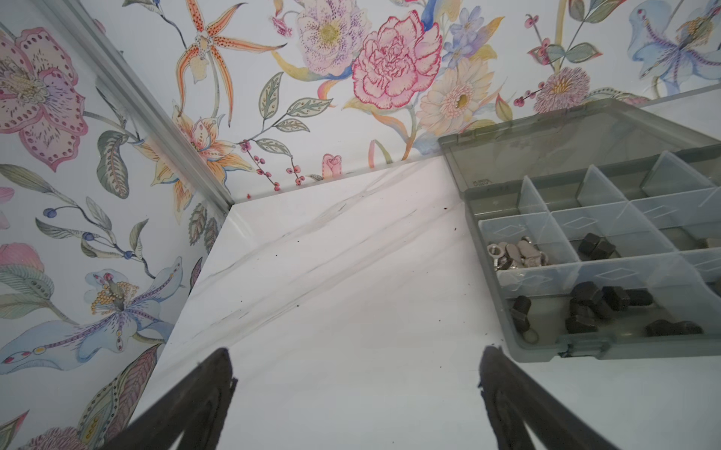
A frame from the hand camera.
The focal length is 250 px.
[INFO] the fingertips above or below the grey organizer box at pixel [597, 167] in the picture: below
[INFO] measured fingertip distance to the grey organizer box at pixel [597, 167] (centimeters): 39
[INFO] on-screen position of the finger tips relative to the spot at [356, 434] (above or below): above
